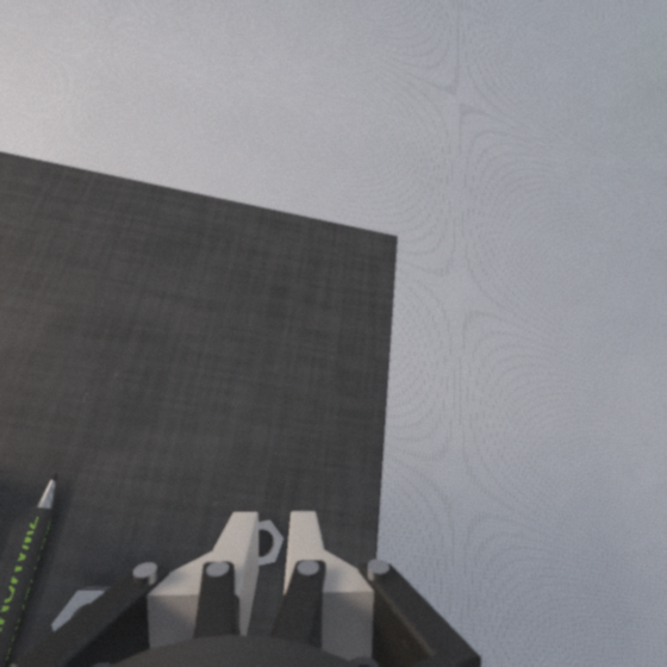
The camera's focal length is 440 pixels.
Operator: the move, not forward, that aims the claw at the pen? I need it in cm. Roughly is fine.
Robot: left by 12 cm; down by 6 cm
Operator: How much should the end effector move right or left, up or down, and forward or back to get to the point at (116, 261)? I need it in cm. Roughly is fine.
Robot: left by 11 cm; up by 8 cm; forward by 17 cm
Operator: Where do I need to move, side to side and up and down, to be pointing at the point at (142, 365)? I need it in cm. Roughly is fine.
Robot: left by 9 cm; up by 2 cm
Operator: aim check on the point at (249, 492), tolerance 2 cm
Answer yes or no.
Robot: no
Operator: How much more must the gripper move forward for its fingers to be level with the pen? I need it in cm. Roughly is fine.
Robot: approx. 8 cm
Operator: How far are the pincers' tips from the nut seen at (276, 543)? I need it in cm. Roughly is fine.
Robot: approx. 11 cm
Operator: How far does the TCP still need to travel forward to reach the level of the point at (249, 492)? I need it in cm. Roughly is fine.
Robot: approx. 11 cm
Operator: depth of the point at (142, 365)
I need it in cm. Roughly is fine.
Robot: approx. 25 cm
